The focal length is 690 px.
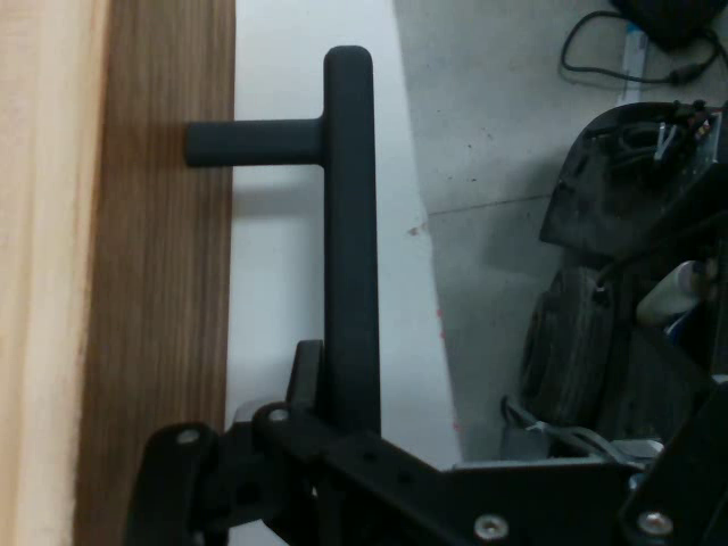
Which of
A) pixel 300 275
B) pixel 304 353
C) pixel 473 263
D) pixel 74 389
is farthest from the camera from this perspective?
pixel 473 263

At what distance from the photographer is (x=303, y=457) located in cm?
12.0

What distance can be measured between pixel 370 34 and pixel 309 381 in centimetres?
17.4

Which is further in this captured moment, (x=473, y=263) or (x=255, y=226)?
(x=473, y=263)

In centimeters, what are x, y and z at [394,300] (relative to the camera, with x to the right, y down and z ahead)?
(1.1, 1.1, 25.3)

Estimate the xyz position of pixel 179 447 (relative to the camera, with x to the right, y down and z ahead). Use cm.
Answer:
(-3.3, 3.1, 12.4)

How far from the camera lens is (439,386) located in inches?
9.63

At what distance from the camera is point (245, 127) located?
0.20 meters

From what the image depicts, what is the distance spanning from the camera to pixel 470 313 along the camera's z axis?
2.818ft

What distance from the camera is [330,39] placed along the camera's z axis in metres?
0.28

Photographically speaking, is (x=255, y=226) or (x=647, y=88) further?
(x=647, y=88)

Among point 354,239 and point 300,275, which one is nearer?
point 354,239

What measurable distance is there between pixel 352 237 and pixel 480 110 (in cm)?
78.4

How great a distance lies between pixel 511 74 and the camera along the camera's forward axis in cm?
93.0

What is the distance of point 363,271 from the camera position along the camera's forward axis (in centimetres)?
17.9

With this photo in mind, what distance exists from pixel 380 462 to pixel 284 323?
14.8 cm

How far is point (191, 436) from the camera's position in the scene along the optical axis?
127mm

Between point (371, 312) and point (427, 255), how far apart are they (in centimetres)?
8.4

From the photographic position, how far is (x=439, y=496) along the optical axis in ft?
0.33

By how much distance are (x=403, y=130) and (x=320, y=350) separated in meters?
0.12

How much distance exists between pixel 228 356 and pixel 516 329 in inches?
25.45

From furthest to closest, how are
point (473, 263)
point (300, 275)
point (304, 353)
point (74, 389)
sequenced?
1. point (473, 263)
2. point (300, 275)
3. point (304, 353)
4. point (74, 389)

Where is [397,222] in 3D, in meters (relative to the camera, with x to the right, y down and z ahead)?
(0.012, -0.019, 0.260)
